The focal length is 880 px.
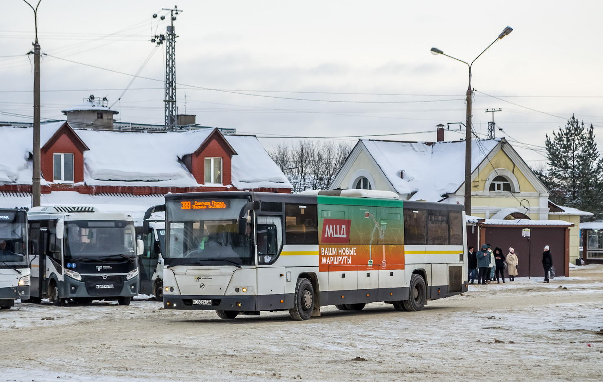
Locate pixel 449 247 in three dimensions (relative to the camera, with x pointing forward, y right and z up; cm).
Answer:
(2475, 416, -160)

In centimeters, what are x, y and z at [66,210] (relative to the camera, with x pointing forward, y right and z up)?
(2664, -714, -58)

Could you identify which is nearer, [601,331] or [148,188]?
[601,331]

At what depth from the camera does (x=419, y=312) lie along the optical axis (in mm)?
22953

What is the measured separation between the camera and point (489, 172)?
53562mm

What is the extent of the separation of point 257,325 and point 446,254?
321 inches

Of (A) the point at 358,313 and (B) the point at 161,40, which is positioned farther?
(B) the point at 161,40

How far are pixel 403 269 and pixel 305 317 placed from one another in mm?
4270

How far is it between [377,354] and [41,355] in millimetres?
4980

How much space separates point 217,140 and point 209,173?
6.16 feet

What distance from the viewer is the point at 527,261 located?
135 ft

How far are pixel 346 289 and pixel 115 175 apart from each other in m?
26.8

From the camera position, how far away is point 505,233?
40750 mm

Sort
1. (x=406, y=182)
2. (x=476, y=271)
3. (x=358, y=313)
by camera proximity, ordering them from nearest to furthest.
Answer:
(x=358, y=313) < (x=476, y=271) < (x=406, y=182)

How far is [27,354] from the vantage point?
515 inches

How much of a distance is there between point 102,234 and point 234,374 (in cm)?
1441

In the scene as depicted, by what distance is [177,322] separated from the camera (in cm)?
1917

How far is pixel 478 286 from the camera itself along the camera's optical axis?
35.9m

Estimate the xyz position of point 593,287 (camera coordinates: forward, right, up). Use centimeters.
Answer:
(3506, 1164, -386)

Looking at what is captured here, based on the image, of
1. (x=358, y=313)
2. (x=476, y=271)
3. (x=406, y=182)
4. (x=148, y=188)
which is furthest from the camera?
(x=406, y=182)

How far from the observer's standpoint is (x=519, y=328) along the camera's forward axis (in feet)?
57.9

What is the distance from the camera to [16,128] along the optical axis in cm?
4572

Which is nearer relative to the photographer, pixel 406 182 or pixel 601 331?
pixel 601 331
